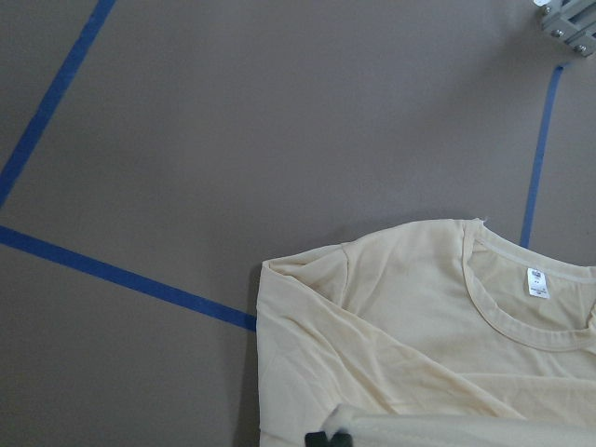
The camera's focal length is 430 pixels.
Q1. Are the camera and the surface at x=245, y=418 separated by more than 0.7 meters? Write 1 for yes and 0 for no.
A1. 0

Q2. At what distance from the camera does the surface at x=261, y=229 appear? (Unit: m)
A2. 0.320

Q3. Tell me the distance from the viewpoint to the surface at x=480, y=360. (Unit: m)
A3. 0.350

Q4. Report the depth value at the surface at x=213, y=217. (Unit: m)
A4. 0.310

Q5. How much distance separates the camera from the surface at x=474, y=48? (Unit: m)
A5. 0.416

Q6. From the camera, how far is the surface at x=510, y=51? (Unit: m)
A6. 0.430

